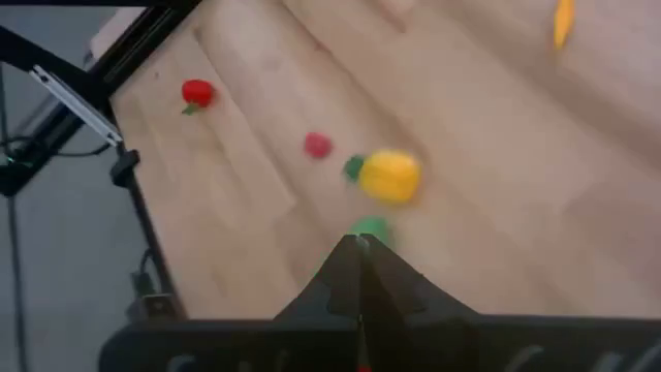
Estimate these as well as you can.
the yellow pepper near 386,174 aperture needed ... 46 mm.
